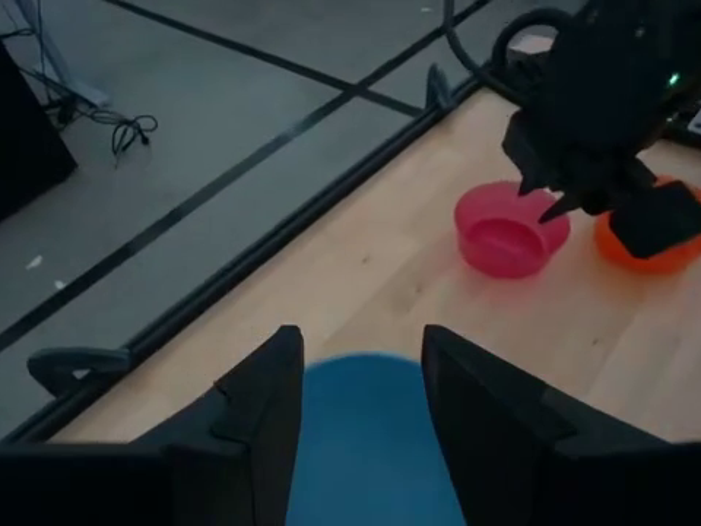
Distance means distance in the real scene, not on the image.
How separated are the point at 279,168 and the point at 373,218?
1315 mm

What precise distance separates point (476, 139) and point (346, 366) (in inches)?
19.22

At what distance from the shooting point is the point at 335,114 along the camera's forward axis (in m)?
2.05

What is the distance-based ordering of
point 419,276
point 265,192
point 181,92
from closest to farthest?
1. point 419,276
2. point 265,192
3. point 181,92

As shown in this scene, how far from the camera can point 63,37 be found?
279.3cm

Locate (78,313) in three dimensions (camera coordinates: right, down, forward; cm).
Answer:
(-86.2, 16.0, 144.2)

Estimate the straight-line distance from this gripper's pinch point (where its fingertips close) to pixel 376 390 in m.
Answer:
0.21

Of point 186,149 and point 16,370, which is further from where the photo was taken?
point 186,149

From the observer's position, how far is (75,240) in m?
1.66

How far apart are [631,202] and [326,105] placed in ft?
6.26

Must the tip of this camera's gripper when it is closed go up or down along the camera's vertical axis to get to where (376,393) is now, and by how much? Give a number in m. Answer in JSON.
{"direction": "down", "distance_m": 0.065}

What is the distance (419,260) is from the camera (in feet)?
1.78

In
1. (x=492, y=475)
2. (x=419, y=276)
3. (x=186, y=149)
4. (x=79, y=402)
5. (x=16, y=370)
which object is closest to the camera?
(x=492, y=475)

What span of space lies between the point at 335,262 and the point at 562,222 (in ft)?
0.83

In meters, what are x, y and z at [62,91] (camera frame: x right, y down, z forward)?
(-1.422, -0.845, 2.241)

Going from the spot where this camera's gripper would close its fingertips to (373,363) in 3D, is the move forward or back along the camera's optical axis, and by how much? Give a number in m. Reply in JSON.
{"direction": "forward", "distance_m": 0.189}

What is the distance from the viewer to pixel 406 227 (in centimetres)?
57.8

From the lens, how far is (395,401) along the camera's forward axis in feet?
1.01

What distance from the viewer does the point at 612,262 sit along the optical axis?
52.4 centimetres

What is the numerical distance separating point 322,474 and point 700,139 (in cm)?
64.4

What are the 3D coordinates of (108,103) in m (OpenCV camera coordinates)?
(-1.188, -0.785, 2.252)

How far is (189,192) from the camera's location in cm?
178.5

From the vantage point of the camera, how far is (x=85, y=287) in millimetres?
1508

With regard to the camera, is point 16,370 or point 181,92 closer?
point 16,370

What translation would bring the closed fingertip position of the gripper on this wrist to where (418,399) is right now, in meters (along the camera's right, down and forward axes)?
(0.039, 0.068, 0.196)

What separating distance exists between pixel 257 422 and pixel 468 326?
442 millimetres

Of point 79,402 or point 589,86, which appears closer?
point 589,86
